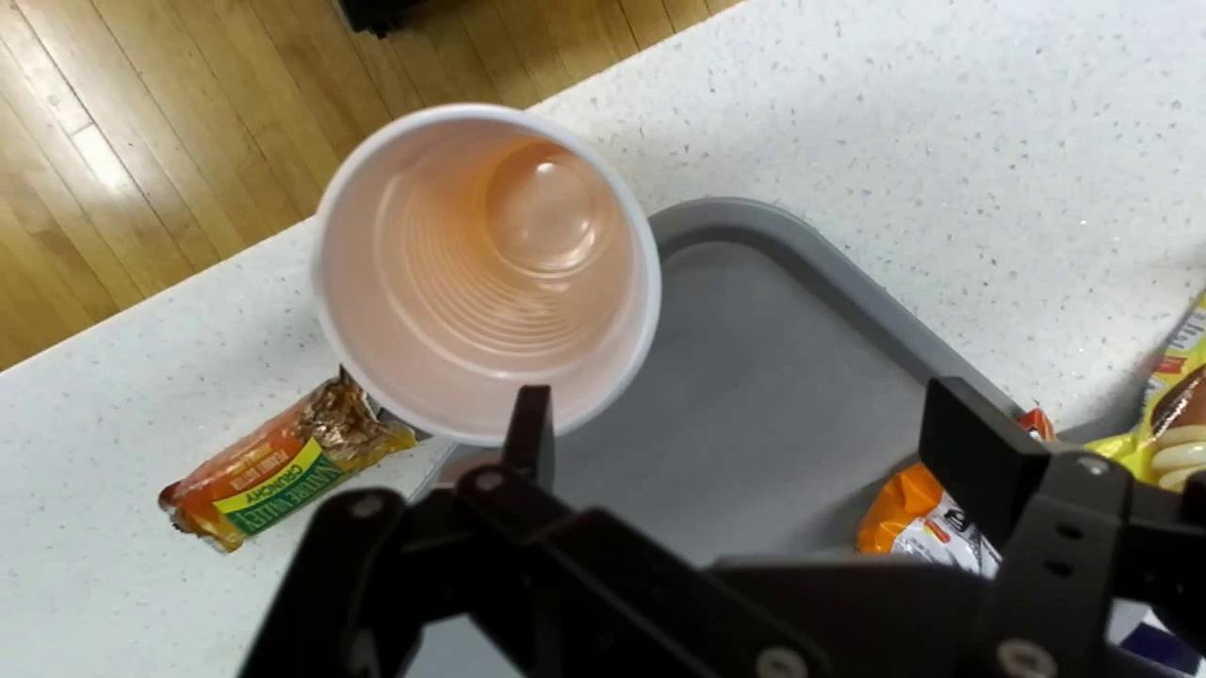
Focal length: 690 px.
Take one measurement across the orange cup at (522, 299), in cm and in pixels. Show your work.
Actual size ~ 9.1 cm
Opposite edges: (329, 184), (638, 369)
Size in the image = sqrt((638 - 329)**2 + (369 - 184)**2) = 360 px
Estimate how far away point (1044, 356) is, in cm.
30.0
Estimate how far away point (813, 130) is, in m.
0.274
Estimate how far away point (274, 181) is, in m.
1.200
